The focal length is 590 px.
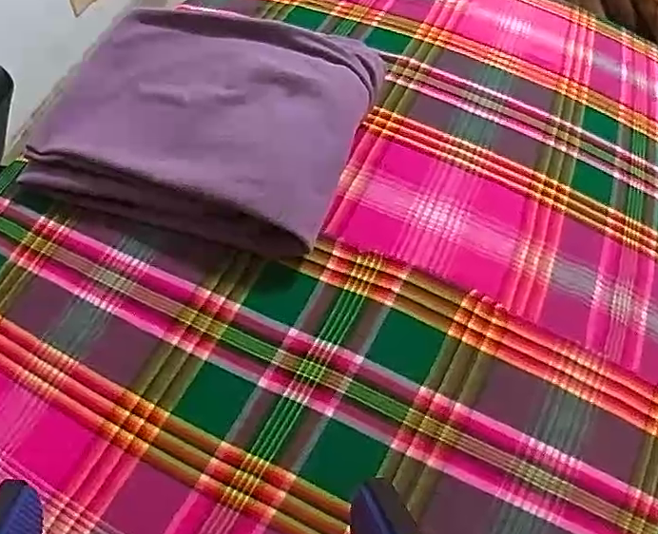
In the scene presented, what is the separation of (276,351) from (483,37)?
1.162ft

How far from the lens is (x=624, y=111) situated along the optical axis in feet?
1.483

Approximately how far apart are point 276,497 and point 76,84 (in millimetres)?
307

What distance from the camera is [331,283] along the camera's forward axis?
338 millimetres

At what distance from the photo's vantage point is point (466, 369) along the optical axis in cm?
31.6

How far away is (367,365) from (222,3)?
1.229 ft

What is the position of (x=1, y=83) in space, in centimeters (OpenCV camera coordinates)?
(-41.8, -25.8, 66.4)

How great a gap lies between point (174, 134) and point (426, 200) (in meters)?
0.165

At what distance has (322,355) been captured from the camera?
12.35 inches

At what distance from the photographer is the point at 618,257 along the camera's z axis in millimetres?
366

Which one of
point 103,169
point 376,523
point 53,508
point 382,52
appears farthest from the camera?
point 382,52

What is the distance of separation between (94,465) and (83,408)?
0.034 m

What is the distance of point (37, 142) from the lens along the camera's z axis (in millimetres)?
353

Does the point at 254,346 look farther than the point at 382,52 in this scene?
No

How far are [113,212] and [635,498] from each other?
1.184 feet

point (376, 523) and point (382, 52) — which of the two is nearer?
point (376, 523)

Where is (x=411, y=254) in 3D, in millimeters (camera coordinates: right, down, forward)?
(50, -8, 355)

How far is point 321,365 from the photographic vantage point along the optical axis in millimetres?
310

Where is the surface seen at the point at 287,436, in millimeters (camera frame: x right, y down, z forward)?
(-20, 85, 287)

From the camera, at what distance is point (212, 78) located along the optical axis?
1.221 feet

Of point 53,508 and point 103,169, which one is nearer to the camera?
point 53,508

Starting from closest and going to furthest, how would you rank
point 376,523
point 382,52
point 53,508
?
point 376,523 → point 53,508 → point 382,52

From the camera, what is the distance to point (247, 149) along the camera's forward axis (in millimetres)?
343
